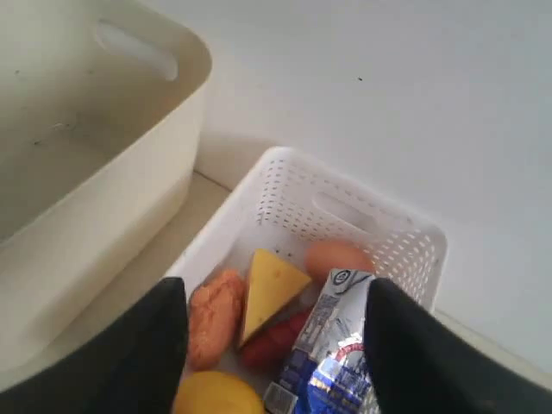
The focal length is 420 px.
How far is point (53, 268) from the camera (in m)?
0.220
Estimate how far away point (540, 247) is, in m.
0.276
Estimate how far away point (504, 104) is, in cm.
22.9
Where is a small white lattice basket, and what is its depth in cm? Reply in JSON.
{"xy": [285, 185], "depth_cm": 34.2}
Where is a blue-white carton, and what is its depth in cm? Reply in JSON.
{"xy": [323, 354], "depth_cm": 25.2}
